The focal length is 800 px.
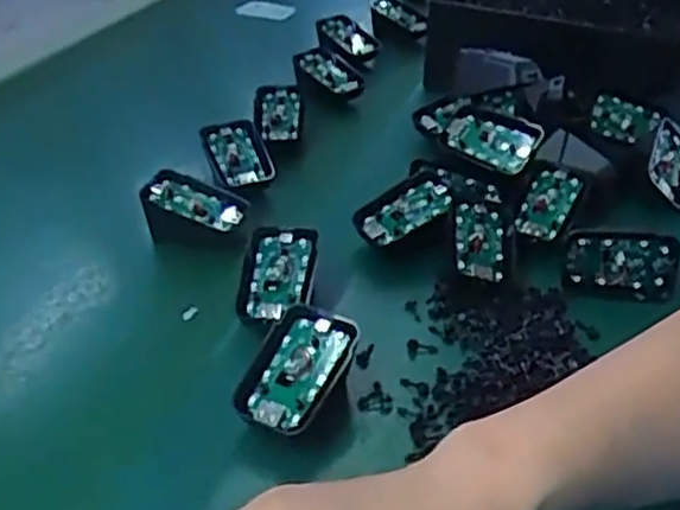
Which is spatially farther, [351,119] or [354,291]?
[351,119]

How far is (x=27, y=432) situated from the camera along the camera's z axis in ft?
2.80

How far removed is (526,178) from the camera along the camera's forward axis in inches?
21.57

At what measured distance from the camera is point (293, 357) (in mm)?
409

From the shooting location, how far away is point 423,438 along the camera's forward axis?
0.40m

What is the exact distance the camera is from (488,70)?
613 mm

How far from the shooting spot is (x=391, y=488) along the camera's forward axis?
0.27m

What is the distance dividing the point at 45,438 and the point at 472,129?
58.9 centimetres

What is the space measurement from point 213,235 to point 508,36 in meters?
0.34

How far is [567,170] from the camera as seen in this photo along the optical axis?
0.56 meters

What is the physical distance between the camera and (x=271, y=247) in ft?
1.57

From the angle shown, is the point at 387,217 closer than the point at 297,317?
No

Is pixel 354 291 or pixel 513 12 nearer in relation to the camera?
pixel 354 291

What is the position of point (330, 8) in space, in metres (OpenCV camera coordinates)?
(-0.014, -0.372, 1.205)

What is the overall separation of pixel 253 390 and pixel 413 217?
17.9 cm

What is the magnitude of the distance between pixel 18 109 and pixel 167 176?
315mm

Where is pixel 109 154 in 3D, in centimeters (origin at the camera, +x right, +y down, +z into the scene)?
(-27.6, -12.0, 96.6)

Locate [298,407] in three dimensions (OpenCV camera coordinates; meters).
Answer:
(-0.020, 0.075, 0.392)

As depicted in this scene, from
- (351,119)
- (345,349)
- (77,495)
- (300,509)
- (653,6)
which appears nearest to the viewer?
(300,509)

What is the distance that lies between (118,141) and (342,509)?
832mm

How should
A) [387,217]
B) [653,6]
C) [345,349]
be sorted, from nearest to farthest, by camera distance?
[345,349] → [387,217] → [653,6]

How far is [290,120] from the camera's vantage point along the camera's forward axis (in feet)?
2.17

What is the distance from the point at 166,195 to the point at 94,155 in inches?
16.37
